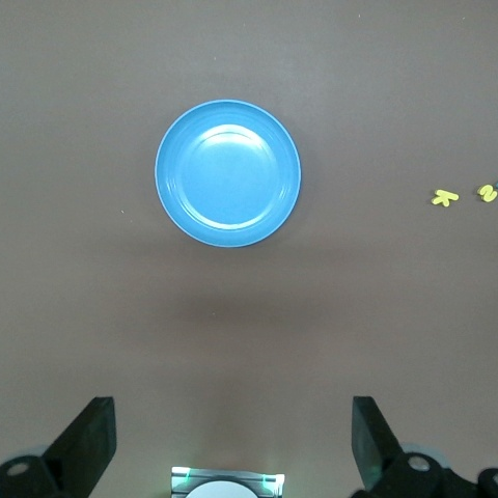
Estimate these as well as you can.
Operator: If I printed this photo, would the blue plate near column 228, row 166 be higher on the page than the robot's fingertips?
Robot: yes
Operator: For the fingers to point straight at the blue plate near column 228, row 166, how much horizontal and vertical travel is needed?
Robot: left 3.4 cm, up 14.8 cm
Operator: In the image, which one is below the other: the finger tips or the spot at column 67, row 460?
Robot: the spot at column 67, row 460
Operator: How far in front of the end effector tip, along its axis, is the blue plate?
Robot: 40.8 cm
